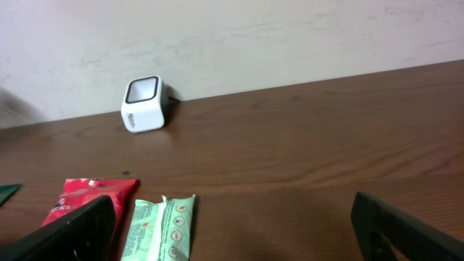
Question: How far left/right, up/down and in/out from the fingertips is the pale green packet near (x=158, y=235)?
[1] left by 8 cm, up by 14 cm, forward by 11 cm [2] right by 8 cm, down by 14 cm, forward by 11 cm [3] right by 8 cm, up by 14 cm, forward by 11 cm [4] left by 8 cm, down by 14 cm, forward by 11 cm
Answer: [4]

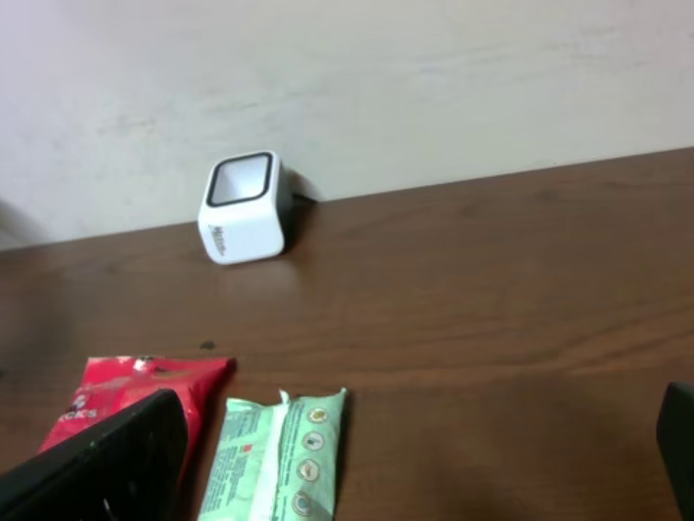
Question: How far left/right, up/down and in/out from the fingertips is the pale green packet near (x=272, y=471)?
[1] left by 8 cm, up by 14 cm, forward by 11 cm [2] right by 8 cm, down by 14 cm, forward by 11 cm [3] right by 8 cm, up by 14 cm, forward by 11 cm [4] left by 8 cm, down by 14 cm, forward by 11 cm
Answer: [4]

